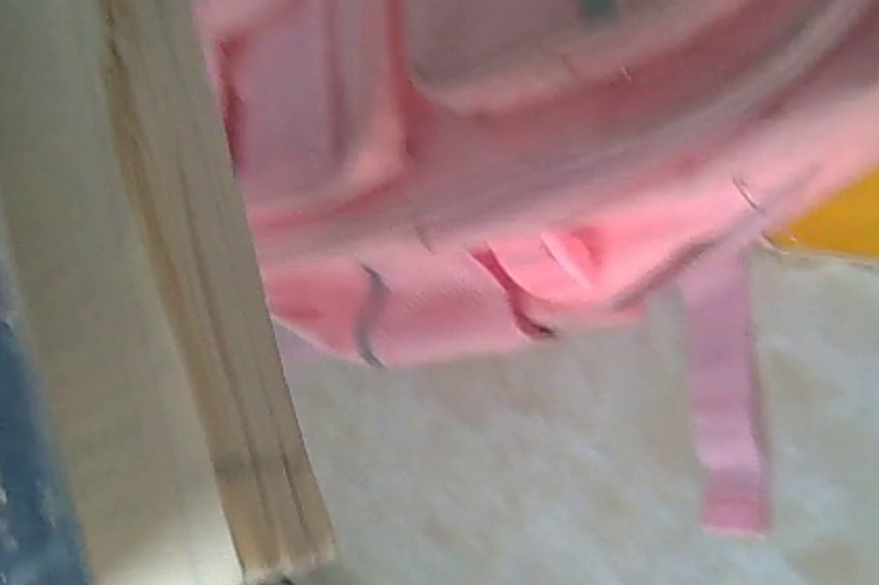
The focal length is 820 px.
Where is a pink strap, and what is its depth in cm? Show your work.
Pixel: (719, 407)
Opposite edges: (690, 397), (759, 390)
Apparent size = sqrt((759 - 690)^2 + (397 - 390)^2) = 69 px
Real size ≈ 2.7 cm
Distance = focal length * real size / apparent size = 820 * 2.7 / 69 = 32.1 cm
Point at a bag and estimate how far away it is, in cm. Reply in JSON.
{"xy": [607, 73], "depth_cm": 22.2}
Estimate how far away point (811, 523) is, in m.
0.283
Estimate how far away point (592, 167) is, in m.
0.244
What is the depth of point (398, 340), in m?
0.365
